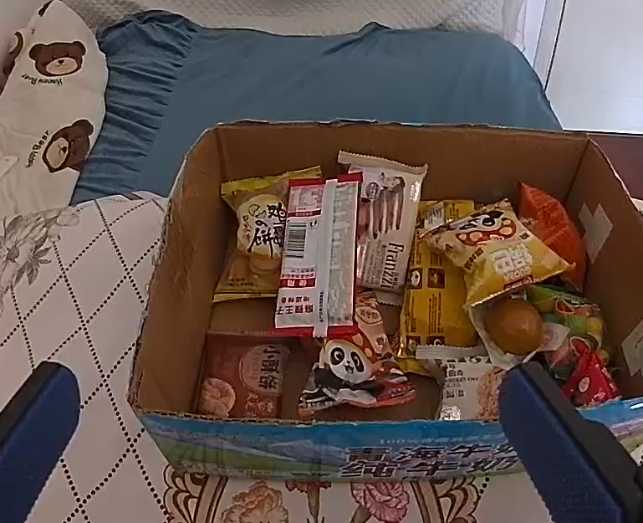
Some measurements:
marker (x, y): no marker in view
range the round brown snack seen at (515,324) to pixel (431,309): 6.3 cm
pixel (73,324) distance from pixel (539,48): 177.0 cm
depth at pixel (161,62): 129.5 cm
